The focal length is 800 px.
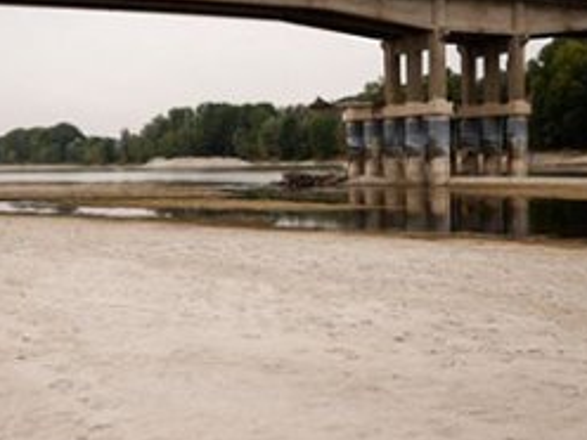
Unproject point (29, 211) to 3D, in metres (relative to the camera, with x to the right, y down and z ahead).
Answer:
(-11.40, -0.44, 33.75)

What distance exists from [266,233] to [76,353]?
16649 millimetres

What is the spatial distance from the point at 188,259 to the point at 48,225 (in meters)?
9.69

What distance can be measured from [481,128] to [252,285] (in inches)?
2220

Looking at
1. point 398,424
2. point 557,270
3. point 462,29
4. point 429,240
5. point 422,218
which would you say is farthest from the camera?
point 462,29

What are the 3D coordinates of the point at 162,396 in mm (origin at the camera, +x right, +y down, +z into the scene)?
(-1158, 1560, 6941)

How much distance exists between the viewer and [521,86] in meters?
65.6

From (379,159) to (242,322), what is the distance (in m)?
56.6

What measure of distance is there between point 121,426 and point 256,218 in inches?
1019

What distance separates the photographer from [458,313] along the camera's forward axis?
11.6 m

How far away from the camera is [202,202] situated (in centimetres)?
4274

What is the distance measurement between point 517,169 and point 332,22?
59.8ft

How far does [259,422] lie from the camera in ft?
21.0

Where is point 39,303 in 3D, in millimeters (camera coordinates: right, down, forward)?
(-3662, 1187, 11139)

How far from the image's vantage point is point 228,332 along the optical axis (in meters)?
9.74

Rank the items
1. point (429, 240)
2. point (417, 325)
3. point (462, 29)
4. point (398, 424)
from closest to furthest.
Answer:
point (398, 424) < point (417, 325) < point (429, 240) < point (462, 29)

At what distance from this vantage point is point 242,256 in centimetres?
1818

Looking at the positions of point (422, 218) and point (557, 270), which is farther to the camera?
point (422, 218)

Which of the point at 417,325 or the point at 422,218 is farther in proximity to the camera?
the point at 422,218

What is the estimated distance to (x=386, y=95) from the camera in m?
65.5

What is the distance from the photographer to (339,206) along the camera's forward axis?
4074cm

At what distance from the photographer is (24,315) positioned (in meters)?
10.3

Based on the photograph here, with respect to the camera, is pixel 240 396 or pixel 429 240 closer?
pixel 240 396
